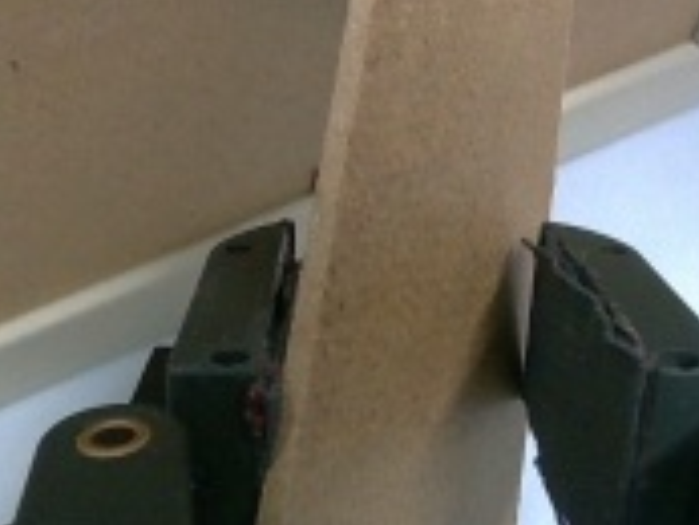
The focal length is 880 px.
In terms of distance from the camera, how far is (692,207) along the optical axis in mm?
216

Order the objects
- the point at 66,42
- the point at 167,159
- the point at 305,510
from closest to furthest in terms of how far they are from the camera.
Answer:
the point at 305,510 < the point at 66,42 < the point at 167,159

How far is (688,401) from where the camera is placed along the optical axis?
2.78 inches

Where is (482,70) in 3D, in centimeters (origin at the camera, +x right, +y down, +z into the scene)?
(1.4, -2.0, 9.3)

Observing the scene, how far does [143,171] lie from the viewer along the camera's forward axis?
0.536 ft

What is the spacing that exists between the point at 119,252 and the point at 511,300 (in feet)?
0.337

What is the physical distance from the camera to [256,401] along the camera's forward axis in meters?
0.074

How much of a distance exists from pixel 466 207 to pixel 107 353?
0.122 metres

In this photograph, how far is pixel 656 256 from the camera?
0.686 ft

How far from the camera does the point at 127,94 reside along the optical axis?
0.148 metres

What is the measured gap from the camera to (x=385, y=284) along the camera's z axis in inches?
3.17

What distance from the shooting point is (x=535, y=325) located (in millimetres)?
93

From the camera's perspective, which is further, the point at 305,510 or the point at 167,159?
the point at 167,159

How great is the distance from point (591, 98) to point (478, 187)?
0.131m

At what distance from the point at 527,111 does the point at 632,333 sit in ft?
0.110

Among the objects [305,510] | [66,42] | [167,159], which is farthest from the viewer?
[167,159]

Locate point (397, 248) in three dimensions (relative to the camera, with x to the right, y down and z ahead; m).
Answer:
(0.004, -0.001, 0.082)

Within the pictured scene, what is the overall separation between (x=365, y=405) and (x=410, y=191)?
0.81 inches

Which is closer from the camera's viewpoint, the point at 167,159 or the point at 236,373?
the point at 236,373

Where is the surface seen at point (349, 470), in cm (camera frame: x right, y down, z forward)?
(0.0, 1.8, 7.6)

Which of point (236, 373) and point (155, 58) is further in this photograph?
point (155, 58)

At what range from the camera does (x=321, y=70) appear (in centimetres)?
16.7

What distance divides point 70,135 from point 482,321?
0.087 metres
